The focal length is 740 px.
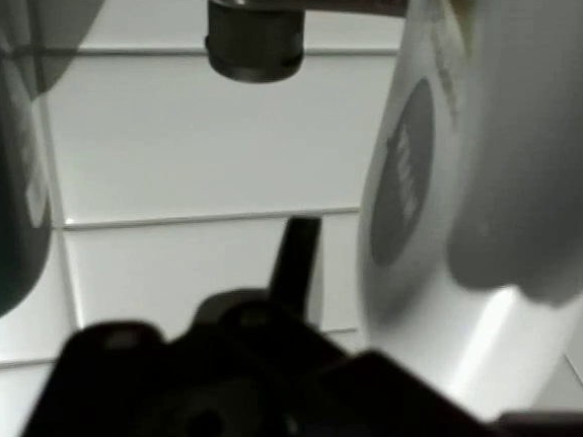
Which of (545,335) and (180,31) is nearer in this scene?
(545,335)

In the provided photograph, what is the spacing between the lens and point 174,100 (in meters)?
0.26

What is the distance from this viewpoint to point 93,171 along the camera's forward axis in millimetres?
278

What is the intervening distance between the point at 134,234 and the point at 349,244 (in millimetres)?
87

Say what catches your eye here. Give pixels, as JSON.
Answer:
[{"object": "white bottle", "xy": [544, 80]}]

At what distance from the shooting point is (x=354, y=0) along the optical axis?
0.17 meters

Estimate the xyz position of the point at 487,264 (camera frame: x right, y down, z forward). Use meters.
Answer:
(0.031, 0.007, 0.116)

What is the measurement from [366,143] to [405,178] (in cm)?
15.4

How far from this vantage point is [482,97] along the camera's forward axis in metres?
0.10

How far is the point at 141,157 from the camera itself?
27.7 cm

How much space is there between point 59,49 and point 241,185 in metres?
0.08

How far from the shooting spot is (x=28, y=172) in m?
0.20

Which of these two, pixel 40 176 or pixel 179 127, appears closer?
pixel 40 176

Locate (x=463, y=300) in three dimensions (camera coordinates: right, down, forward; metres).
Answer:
(0.029, 0.014, 0.123)

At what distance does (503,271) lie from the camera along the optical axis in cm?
11.5

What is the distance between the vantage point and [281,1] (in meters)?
0.18

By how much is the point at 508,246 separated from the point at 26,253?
137 mm

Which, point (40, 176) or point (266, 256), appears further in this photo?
point (266, 256)
